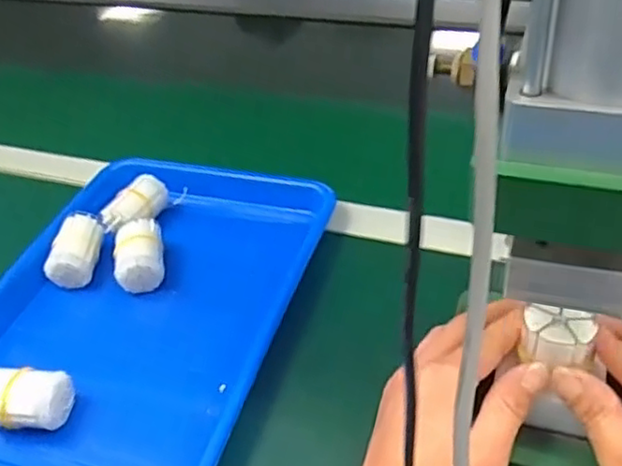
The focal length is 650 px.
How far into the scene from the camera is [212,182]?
659 millimetres

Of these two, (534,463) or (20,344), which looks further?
(20,344)

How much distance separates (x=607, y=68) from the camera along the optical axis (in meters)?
0.233

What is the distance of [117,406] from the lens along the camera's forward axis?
0.487 meters

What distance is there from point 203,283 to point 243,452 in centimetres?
16.1

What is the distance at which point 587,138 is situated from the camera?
0.256m

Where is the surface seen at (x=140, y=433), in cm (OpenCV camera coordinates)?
(-12.1, 14.4, 46.7)

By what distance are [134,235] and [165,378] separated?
0.129 m

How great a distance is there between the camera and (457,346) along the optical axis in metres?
0.371

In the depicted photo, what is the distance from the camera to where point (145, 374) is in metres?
0.505

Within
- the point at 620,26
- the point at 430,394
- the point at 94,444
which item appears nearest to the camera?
the point at 620,26

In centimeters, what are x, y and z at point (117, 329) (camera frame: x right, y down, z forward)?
(-16.0, 8.0, 54.2)

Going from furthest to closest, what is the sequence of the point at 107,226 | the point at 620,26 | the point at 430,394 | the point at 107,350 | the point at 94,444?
1. the point at 107,226
2. the point at 107,350
3. the point at 94,444
4. the point at 430,394
5. the point at 620,26

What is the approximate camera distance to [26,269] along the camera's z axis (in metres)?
0.567

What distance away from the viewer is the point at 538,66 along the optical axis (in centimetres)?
24.4

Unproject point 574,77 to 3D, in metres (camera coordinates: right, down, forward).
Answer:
(0.097, -0.057, 0.241)

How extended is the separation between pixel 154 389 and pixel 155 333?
0.056m

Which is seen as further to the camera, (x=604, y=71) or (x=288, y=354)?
(x=288, y=354)

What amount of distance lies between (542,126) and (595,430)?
0.173m

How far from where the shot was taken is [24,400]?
1.463 feet

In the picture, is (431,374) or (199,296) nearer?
(431,374)

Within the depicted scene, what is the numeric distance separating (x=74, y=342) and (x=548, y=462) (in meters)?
0.368

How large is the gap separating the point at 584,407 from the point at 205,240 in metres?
0.356
